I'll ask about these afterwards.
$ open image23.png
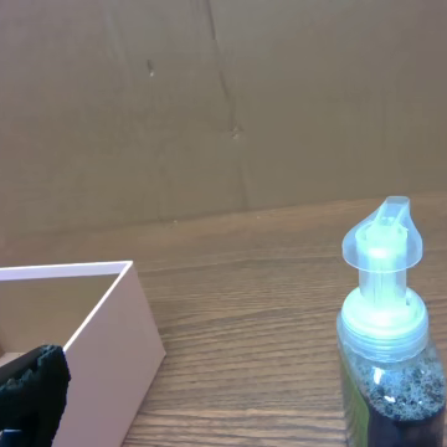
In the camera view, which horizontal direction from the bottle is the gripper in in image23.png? Left.
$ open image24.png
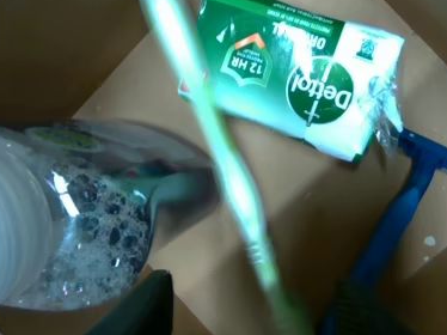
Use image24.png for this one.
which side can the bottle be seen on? Left.
